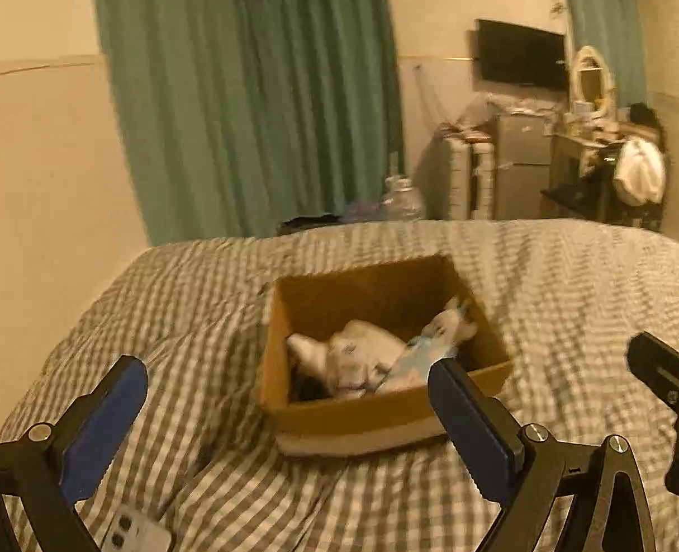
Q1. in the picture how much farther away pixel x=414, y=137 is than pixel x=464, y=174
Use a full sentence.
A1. Relative to pixel x=464, y=174, pixel x=414, y=137 is further back by 0.32 metres.

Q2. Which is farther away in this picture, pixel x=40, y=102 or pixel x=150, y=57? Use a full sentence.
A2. As for pixel x=40, y=102 and pixel x=150, y=57, the farther away is pixel x=150, y=57.

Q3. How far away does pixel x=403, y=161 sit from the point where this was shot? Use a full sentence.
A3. From the viewpoint of this photo, pixel x=403, y=161 is 2.28 metres away.

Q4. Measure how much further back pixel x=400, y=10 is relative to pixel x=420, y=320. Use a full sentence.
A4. Relative to the camera, pixel x=400, y=10 is deeper than pixel x=420, y=320 by 1.29 metres.

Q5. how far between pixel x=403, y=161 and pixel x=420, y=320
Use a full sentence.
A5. The distance separating pixel x=403, y=161 and pixel x=420, y=320 is roughly 2.04 metres.

